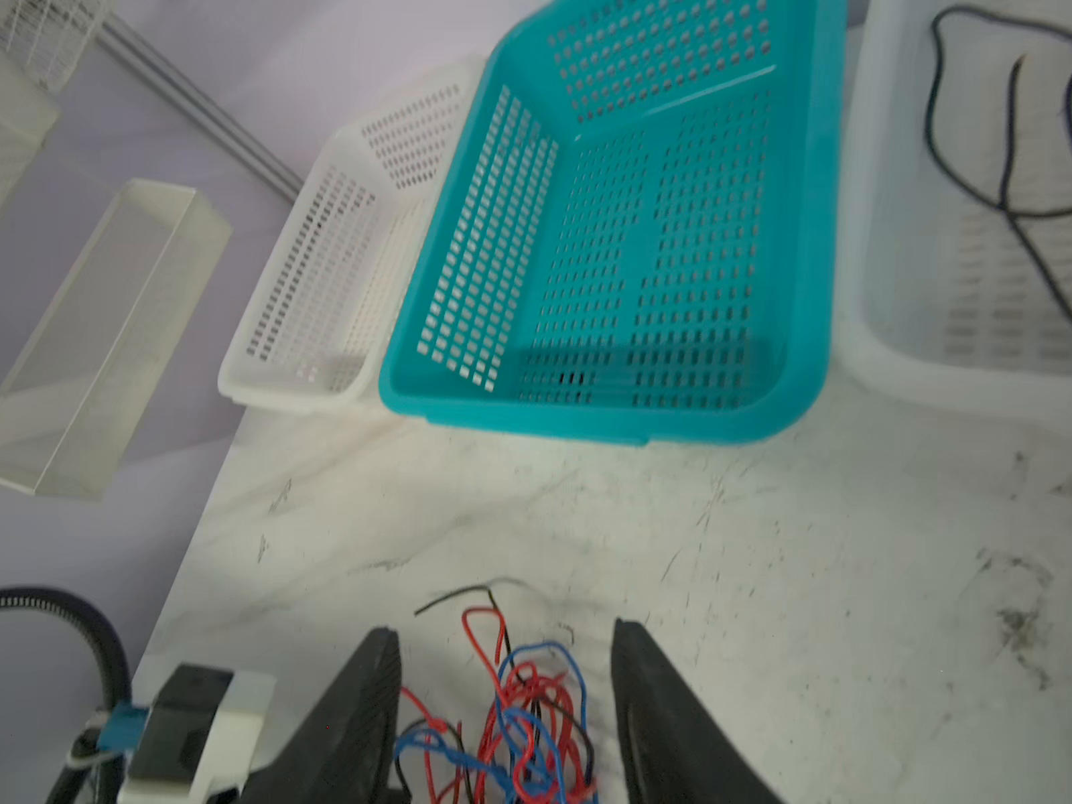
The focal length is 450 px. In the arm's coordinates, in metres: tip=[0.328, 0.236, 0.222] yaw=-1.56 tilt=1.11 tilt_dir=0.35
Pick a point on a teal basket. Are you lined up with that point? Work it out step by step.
Teal basket: pixel (618, 305)
Spot straight below the gripper: (712, 662)
Gap right in the picture ≈ -0.014 m
Gap up in the picture ≈ 0.229 m
Picture right, in the arm's axes = (cos(yaw), sin(yaw)) = (cos(-1.56), sin(-1.56)) = (0.011, -1.000)
Picture up, in the arm's axes = (-sin(yaw), cos(yaw)) = (1.000, 0.011)
Move = gap right · picture right + gap up · picture up = -0.014 · (0.011, -1.000) + 0.229 · (1.000, 0.011) = (0.229, 0.017) m
New position = tip + move = (0.328, 0.236) + (0.229, 0.017) = (0.557, 0.253) m
Length of the move = √(0.229² + 0.017²) = 0.230 m
Lined up (within 0.02 m)? 0.230 ≥ 0.02, so no
